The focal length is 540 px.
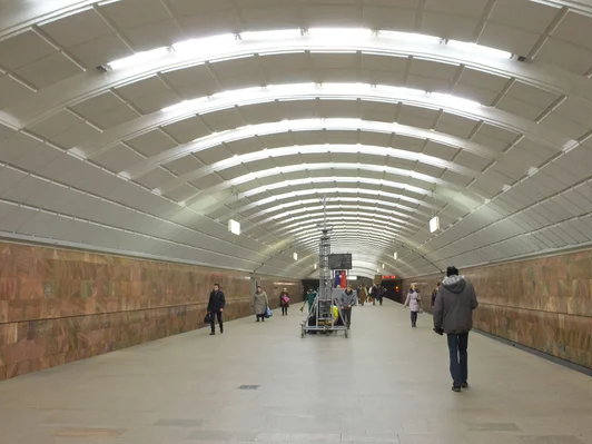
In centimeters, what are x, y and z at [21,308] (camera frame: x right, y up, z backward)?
(-520, -165, -1038)

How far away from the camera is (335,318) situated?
19.8m

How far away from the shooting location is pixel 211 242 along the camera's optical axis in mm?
22436

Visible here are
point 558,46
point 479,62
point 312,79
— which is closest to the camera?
point 558,46

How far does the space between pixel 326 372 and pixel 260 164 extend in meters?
7.97

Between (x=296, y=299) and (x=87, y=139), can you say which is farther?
(x=296, y=299)

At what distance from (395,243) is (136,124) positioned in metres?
29.9

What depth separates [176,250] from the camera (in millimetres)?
19326

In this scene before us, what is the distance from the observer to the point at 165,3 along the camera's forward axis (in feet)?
23.0

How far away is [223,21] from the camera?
7628mm

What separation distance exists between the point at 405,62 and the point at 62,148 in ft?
20.7

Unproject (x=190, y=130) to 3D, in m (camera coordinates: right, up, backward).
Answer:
(-2.34, 2.03, -12.07)

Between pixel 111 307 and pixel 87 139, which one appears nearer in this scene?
pixel 87 139

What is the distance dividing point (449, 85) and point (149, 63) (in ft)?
16.9

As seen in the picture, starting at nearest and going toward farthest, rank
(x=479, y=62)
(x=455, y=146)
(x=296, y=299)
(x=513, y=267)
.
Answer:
(x=479, y=62) < (x=455, y=146) < (x=513, y=267) < (x=296, y=299)

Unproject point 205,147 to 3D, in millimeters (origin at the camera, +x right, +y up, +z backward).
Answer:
(-2212, 1820, -13252)

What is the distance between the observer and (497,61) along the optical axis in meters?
8.28

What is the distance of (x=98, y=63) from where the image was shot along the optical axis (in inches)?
316

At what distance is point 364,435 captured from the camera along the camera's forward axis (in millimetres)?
5896

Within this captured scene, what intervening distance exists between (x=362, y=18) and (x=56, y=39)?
410 centimetres

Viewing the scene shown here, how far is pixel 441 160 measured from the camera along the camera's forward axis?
1489 cm

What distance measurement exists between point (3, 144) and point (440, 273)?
28.8 metres
